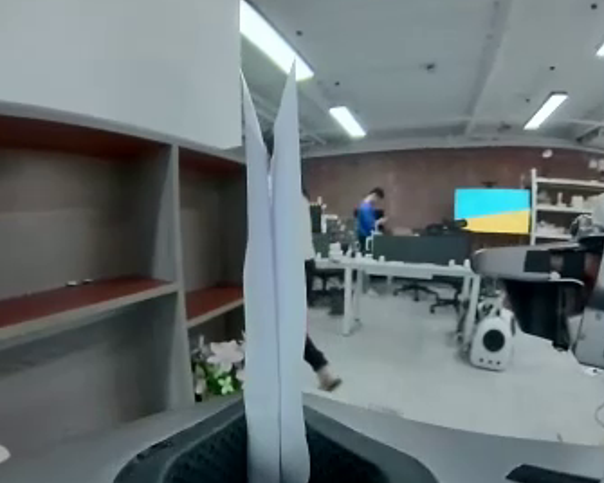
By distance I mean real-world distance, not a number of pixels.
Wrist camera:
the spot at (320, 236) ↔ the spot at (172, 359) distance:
243 cm
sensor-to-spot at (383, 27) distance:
216 cm
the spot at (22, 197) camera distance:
25 cm
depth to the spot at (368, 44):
242 cm
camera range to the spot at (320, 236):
277 cm
